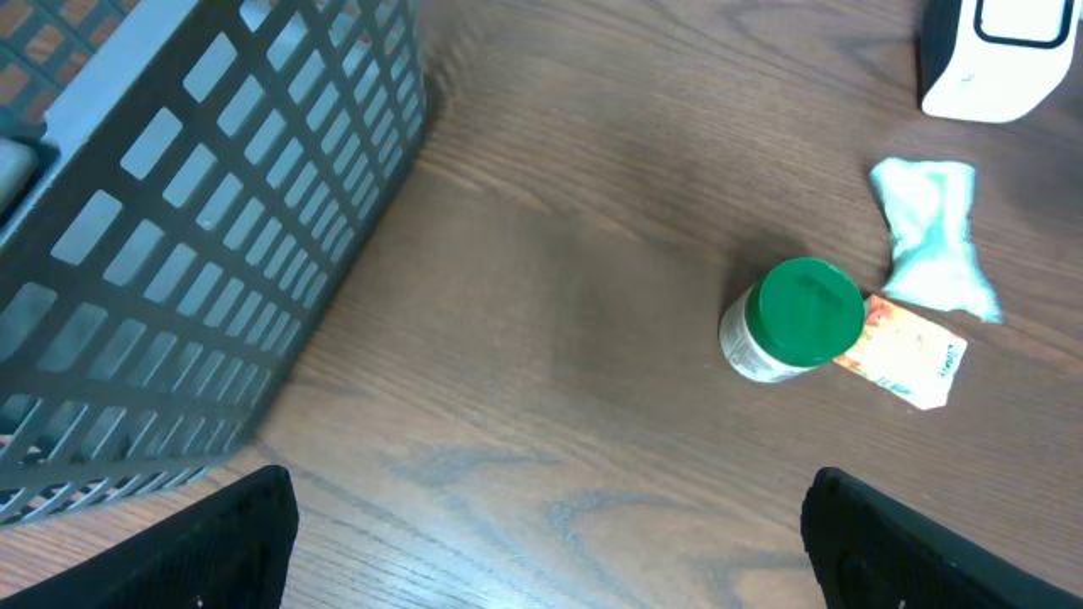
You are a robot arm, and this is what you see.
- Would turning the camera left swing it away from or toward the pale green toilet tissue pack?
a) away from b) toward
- a
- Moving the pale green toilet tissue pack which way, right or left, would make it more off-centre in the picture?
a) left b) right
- b
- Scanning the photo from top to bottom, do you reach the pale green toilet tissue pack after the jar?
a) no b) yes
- a
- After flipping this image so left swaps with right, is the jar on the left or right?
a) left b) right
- a
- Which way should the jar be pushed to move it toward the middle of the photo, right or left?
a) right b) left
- b
